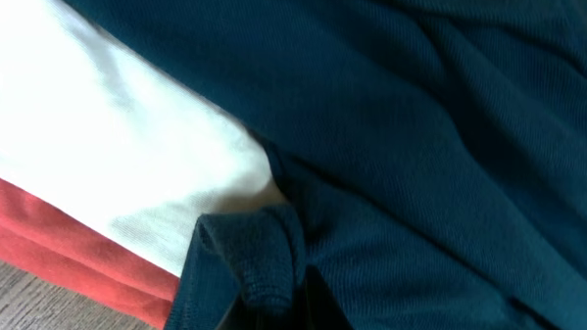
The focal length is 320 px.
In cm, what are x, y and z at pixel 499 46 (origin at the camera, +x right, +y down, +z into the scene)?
(8.4, -4.8, 12.9)

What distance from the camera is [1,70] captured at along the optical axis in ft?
0.32

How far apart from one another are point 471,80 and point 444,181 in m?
0.04

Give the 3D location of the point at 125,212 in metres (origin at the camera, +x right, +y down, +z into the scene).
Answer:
(-0.058, 0.016, 0.109)

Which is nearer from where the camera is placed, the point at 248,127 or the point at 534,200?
the point at 248,127

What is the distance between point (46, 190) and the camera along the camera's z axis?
0.10 metres

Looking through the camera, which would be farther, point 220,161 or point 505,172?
point 505,172

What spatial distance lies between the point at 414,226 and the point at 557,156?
0.234 feet

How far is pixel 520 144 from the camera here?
0.424ft

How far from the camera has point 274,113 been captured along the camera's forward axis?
11.5 centimetres

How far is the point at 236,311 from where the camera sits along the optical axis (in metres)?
0.06

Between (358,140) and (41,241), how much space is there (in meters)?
0.12

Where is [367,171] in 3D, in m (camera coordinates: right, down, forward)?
(0.027, 0.003, 0.117)

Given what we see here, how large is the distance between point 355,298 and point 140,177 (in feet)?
0.28

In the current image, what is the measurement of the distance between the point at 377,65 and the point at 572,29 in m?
0.09

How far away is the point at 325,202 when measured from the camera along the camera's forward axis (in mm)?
116

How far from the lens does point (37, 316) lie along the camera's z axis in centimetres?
12.6

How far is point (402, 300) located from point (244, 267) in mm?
66

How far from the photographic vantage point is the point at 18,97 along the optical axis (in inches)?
3.86

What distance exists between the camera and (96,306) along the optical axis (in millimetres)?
132
